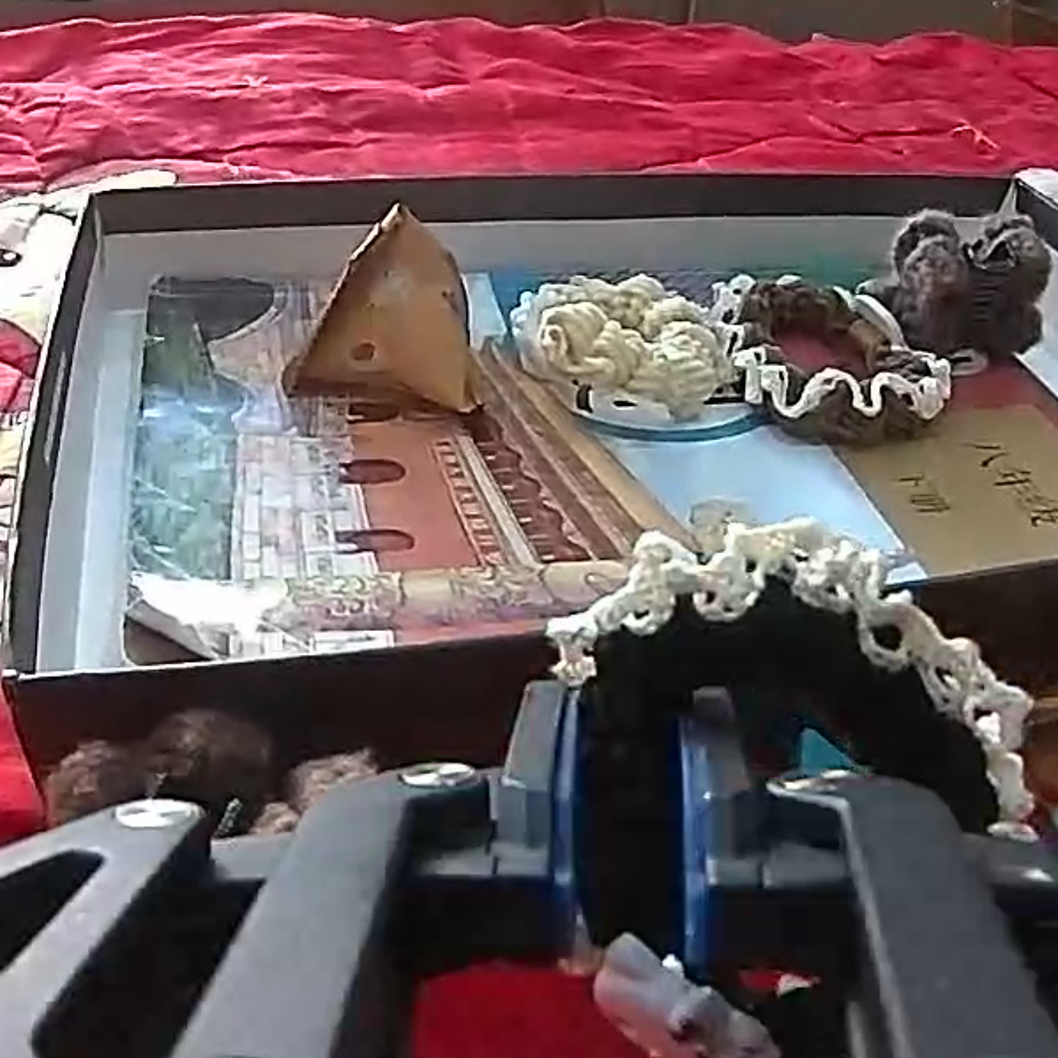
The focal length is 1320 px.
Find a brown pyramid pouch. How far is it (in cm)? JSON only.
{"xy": [391, 322], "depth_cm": 32.7}
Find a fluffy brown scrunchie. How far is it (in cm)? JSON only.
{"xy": [182, 755], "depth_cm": 18.9}
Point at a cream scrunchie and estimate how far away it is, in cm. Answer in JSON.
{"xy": [615, 336], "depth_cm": 32.9}
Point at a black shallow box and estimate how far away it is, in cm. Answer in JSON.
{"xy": [288, 691], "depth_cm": 20.3}
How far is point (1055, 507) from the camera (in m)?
0.329
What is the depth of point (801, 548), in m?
0.145
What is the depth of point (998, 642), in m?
0.247
